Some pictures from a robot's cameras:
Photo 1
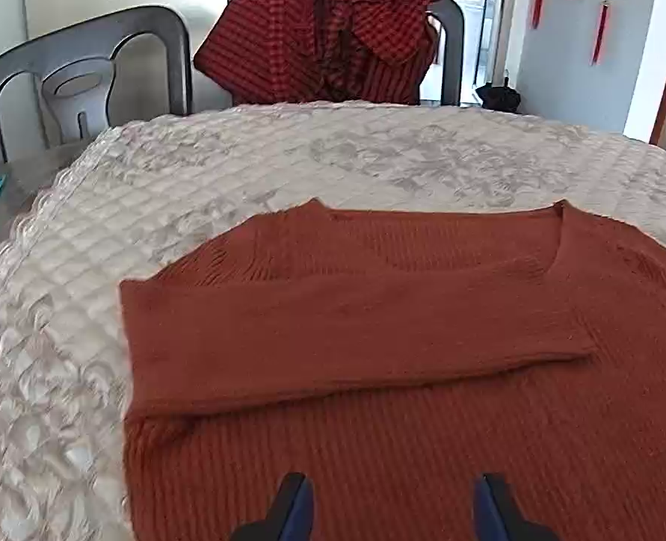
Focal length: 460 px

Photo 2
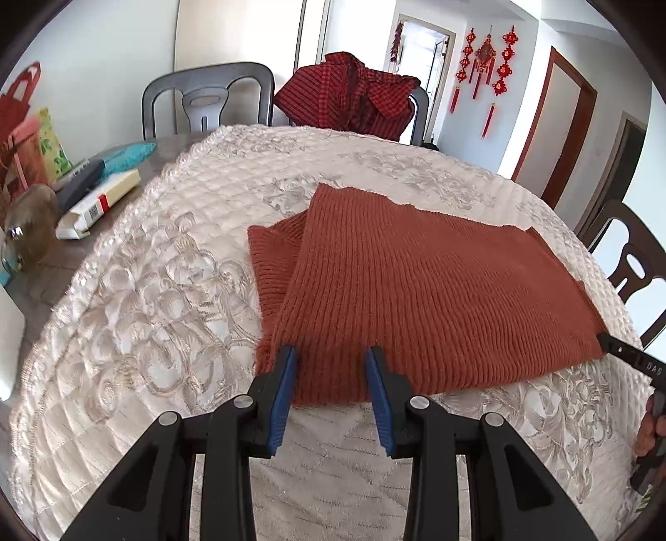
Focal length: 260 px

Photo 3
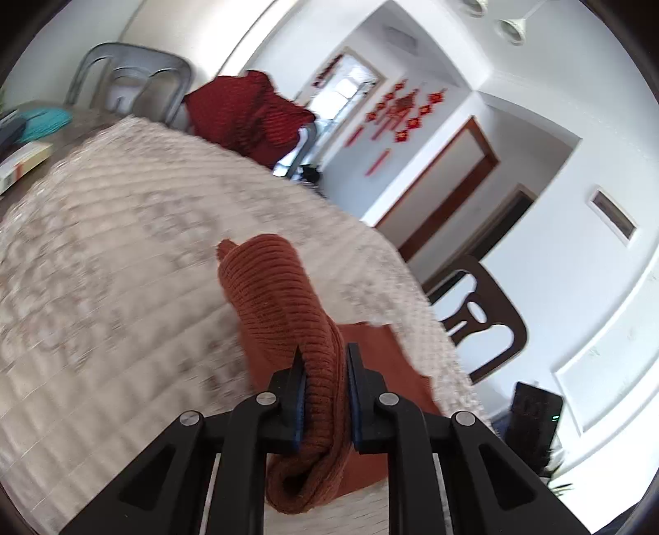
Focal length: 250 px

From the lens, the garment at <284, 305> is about 11.2 centimeters away.
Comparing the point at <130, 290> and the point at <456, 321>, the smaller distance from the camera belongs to the point at <130, 290>.
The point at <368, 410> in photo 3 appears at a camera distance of 7.3 centimeters.
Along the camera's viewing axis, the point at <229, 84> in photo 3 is 56.8 centimeters out.
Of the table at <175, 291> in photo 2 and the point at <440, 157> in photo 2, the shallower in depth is the table at <175, 291> in photo 2.
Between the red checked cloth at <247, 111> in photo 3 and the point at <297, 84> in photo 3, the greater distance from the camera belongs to the point at <297, 84> in photo 3.
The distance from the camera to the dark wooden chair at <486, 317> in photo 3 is 67.3 centimeters.
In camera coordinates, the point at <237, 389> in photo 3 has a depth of 18.7 centimeters.
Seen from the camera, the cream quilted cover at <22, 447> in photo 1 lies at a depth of 17.2 centimeters.
